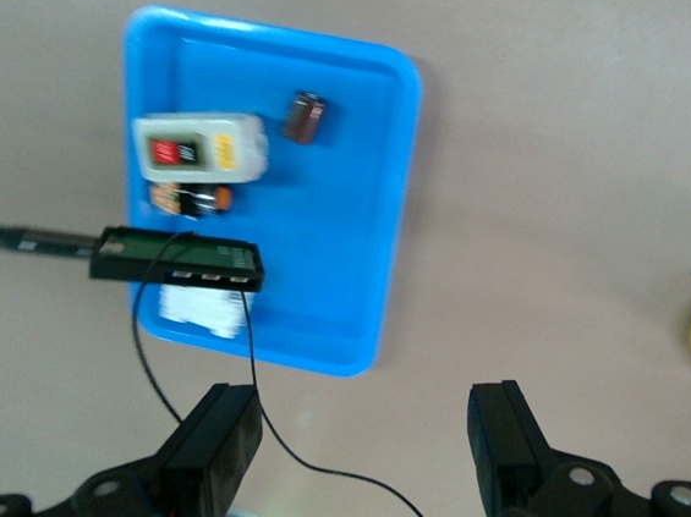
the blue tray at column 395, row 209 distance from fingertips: 11.1 in
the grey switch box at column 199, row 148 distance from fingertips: 12.6 in
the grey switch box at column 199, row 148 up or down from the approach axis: up
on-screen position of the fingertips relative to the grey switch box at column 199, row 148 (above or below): below
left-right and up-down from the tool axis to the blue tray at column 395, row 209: right 0.4 in and up 2.2 in
